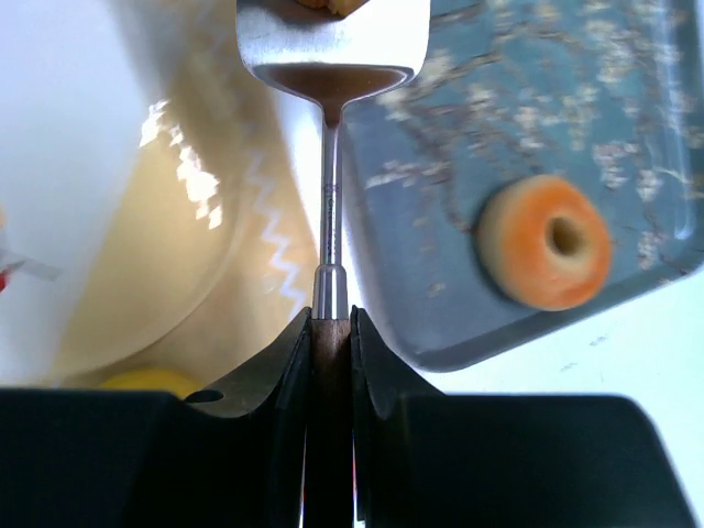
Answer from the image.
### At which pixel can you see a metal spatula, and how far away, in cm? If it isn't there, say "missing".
(329, 165), 12.4 centimetres

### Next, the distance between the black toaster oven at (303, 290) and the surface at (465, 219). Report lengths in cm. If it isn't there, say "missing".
missing

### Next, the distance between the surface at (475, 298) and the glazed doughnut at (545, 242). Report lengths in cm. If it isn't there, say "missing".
6.0 centimetres.

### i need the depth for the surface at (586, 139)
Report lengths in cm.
31.8 centimetres.

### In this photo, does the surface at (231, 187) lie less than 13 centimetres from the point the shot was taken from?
No.

